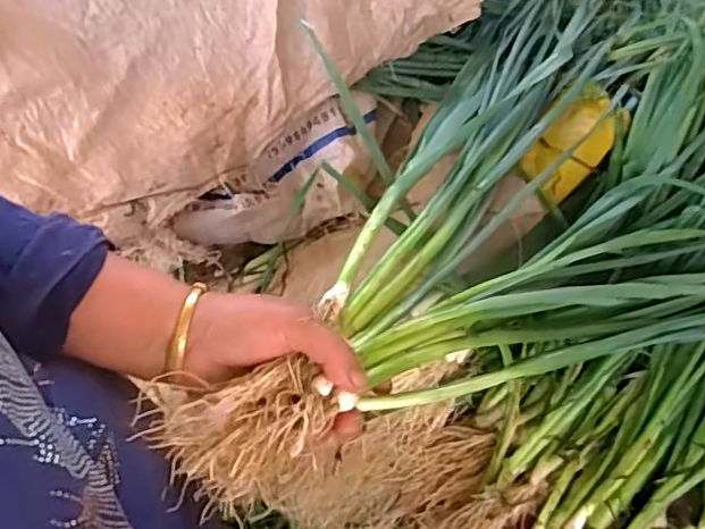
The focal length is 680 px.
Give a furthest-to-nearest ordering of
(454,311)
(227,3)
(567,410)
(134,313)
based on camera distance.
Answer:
1. (227,3)
2. (567,410)
3. (454,311)
4. (134,313)

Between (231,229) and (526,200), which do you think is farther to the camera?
(231,229)

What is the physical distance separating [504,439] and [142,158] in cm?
39.5

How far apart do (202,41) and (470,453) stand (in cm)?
43.3

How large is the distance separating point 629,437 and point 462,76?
366 mm

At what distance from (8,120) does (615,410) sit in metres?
0.571

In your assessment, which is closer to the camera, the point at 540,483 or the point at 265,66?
the point at 540,483

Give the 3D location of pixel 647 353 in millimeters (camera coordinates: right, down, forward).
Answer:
(249, 75, 571)

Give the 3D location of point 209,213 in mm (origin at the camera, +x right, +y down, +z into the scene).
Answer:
(-130, -46, 615)

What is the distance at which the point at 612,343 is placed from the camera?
0.491m

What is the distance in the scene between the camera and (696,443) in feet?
1.824

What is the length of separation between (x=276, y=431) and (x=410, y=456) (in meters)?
0.223

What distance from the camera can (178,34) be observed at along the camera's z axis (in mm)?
614

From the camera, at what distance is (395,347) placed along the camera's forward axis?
0.420m

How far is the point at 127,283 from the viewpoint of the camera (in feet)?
1.235

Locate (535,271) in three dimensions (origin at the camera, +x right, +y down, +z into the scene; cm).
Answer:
(12.9, 0.5, 47.7)

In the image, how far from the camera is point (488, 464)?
0.555m

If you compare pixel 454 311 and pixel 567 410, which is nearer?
pixel 454 311

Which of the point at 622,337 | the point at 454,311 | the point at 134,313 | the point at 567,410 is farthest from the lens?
the point at 567,410

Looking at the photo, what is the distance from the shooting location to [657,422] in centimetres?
56.0

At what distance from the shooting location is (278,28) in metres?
0.620

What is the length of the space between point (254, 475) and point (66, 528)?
15.9 centimetres

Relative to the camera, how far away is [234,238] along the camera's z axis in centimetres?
64.0
